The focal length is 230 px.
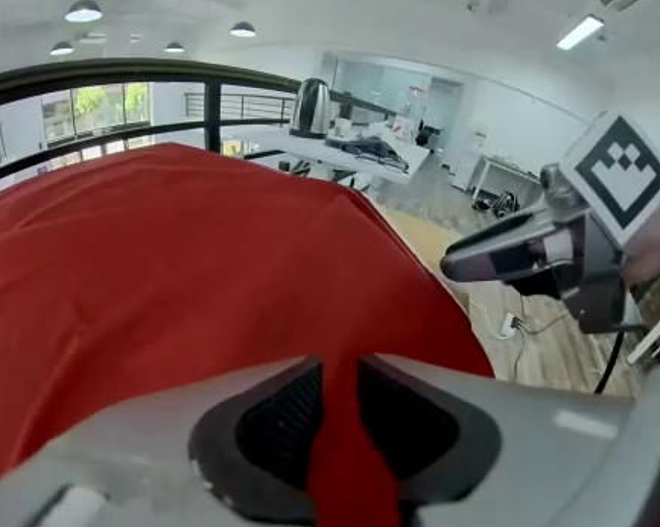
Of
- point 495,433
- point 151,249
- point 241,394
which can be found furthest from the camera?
point 151,249

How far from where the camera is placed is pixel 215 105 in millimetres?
757

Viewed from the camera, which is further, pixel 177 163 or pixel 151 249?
pixel 177 163

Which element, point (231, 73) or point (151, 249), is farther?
point (231, 73)

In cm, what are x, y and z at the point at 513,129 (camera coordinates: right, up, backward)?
(331.4, 235.2, -306.8)

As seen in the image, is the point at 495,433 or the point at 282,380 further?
the point at 282,380

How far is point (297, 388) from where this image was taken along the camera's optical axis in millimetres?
91

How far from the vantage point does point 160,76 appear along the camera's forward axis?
0.50m

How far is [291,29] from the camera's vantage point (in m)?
3.67

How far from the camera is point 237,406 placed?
68 millimetres

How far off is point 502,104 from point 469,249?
197.14 inches

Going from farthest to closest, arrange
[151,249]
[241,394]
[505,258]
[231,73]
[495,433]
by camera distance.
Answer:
[231,73]
[151,249]
[505,258]
[241,394]
[495,433]

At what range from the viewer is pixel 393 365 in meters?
0.10

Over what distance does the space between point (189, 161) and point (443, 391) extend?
553 millimetres

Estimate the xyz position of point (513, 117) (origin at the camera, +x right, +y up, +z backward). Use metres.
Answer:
(3.310, 2.565, -2.985)

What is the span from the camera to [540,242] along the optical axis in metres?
0.13

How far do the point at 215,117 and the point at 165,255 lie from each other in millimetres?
891

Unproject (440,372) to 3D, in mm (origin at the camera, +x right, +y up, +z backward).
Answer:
(46, -47, -88)

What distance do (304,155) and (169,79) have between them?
0.55 m

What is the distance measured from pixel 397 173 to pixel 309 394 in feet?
1.89

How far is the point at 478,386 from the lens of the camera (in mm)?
70

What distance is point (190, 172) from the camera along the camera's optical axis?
356mm

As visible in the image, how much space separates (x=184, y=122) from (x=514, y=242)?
3.377 feet
